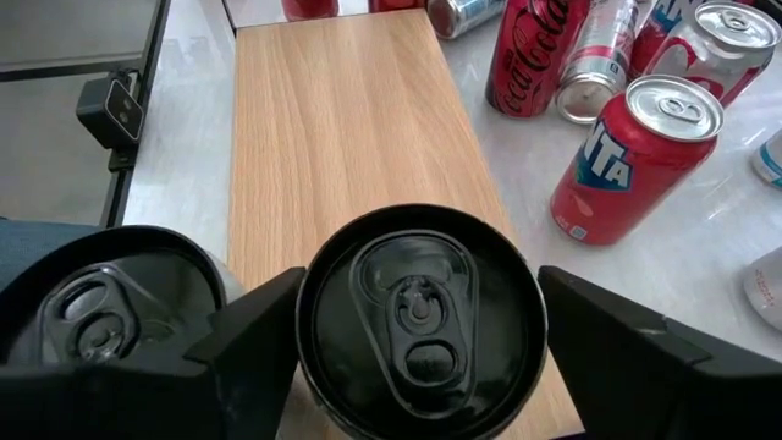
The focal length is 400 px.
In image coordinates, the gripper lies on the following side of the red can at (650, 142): left.
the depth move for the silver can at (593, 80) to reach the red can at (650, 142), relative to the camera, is closer
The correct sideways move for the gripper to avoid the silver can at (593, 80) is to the left.
